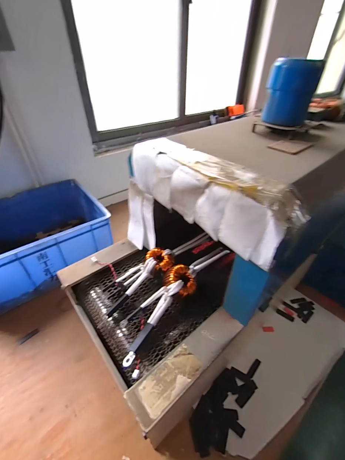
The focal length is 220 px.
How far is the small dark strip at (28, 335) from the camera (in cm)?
68.8
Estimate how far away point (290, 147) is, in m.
0.51
